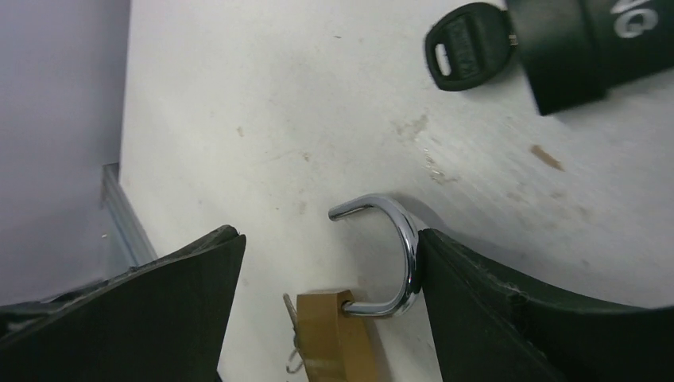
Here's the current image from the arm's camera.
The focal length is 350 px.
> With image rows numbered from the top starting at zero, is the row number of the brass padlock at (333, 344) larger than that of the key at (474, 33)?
yes
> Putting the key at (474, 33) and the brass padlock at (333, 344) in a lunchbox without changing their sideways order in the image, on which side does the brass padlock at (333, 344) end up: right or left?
left
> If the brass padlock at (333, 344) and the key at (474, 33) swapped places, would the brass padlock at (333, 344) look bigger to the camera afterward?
yes
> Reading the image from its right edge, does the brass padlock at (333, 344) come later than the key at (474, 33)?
yes
